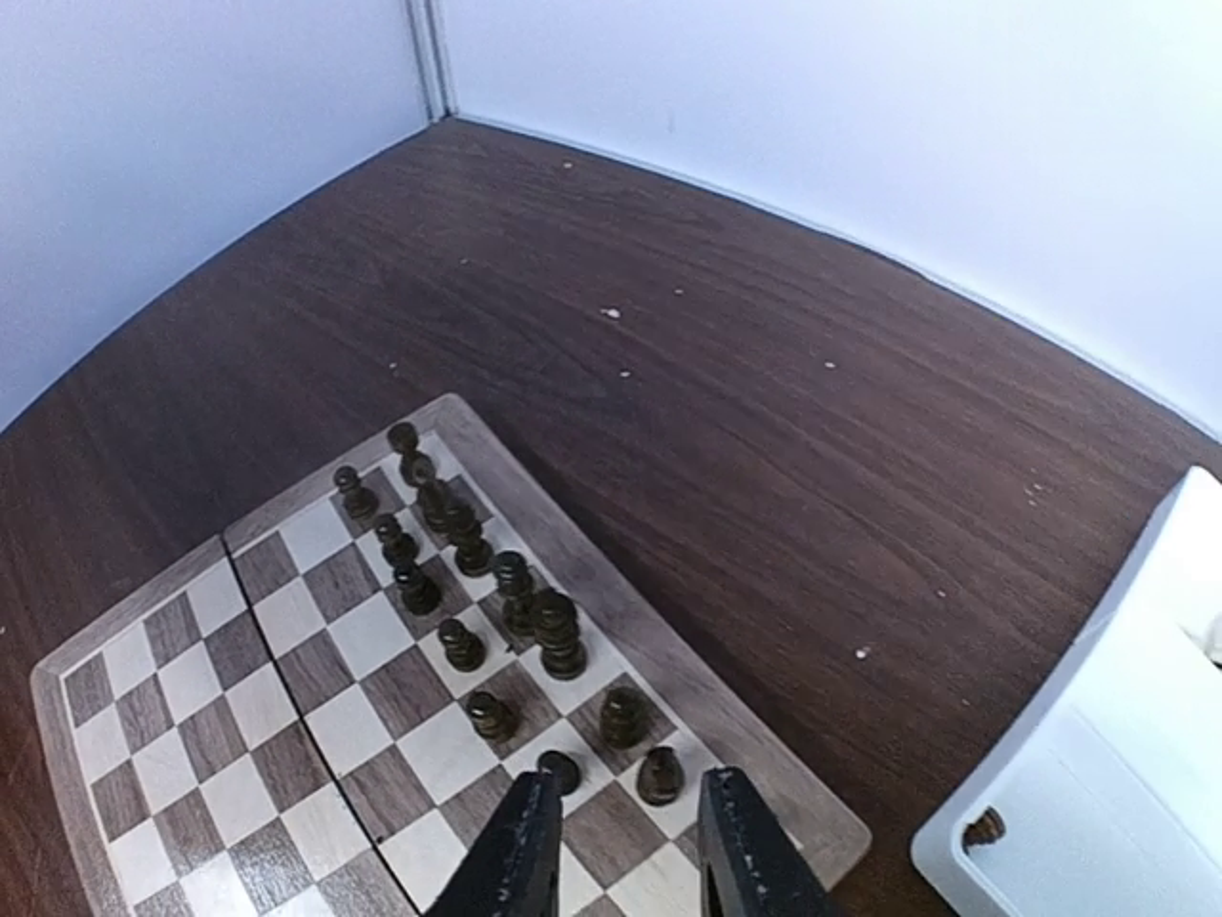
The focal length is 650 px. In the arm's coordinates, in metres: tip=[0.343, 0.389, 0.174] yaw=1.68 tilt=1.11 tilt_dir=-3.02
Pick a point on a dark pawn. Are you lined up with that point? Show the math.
Dark pawn: pixel (659, 778)
Where the gripper would land if lowered straight down: (646, 857)
Gap right in the picture ≈ 0.005 m
Gap up in the picture ≈ 0.023 m
Picture right, in the arm's axes = (cos(yaw), sin(yaw)) = (cos(1.68), sin(1.68)) = (-0.109, 0.994)
Picture up, in the arm's axes = (-sin(yaw), cos(yaw)) = (-0.994, -0.109)
Move = gap right × picture right + gap up × picture up = 0.005 × (-0.109, 0.994) + 0.023 × (-0.994, -0.109) = (-0.023, 0.002) m
Target = tip + move = (0.343, 0.389) + (-0.023, 0.002) = (0.320, 0.391) m
Distance to move = √((-0.023)² + 0.002²) = 0.023 m
Lined up (within 0.02 m)? 0.023 ≥ 0.02, so no
